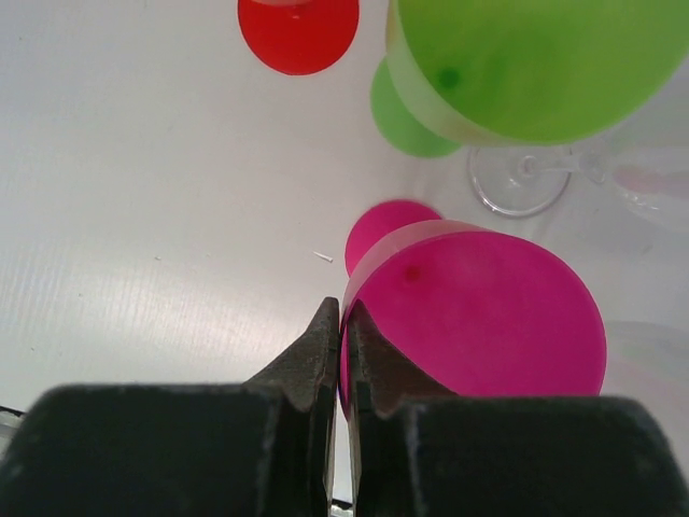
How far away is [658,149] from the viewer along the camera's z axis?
277mm

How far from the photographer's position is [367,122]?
272 millimetres

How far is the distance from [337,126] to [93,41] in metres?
0.162

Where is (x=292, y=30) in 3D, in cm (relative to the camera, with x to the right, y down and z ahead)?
(-3.5, -14.1, 25.9)

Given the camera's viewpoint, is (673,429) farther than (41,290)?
Yes

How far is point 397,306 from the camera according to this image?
172 millimetres

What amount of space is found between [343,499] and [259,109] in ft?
0.772

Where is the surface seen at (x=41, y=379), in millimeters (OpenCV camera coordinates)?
(-221, 87, 300)

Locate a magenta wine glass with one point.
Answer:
[483,323]

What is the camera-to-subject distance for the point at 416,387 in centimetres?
7.6

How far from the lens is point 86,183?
276 mm

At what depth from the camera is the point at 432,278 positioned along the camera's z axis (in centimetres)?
17.0

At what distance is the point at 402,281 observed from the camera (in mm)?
171

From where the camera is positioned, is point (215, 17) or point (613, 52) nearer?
point (613, 52)

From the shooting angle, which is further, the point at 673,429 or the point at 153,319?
the point at 673,429

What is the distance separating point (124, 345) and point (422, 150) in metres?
0.247

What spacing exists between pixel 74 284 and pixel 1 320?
60mm

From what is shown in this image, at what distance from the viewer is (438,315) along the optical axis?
0.172 meters
